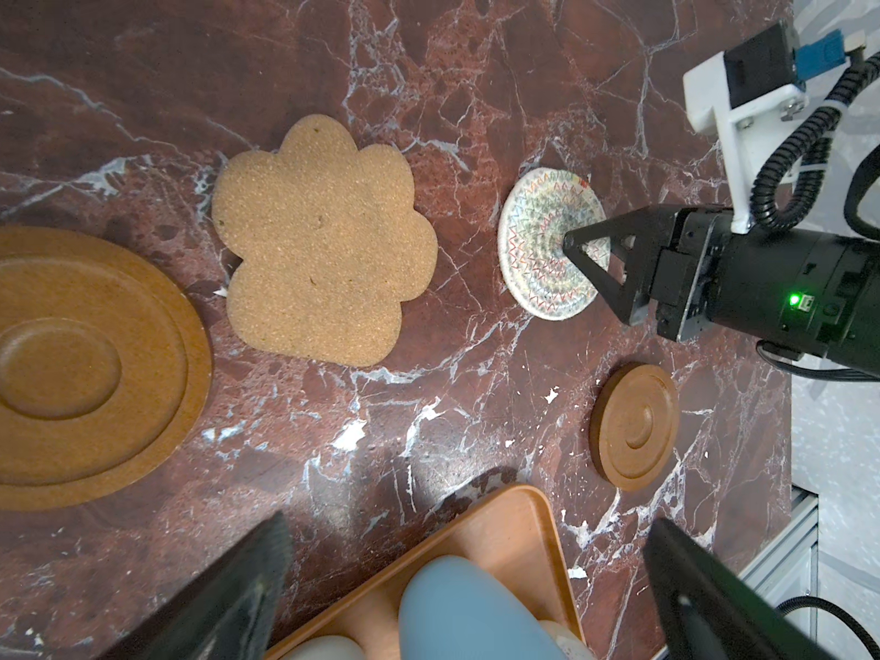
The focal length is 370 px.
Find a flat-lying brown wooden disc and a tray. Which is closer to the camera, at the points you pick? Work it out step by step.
Flat-lying brown wooden disc: at (77, 349), depth ~ 15.9 cm
Tray: at (502, 534), depth ~ 28.2 cm
Depths: 15.9 < 28.2
Answer: flat-lying brown wooden disc
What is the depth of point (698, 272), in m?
0.193
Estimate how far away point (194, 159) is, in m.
0.177
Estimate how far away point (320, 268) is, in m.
0.202
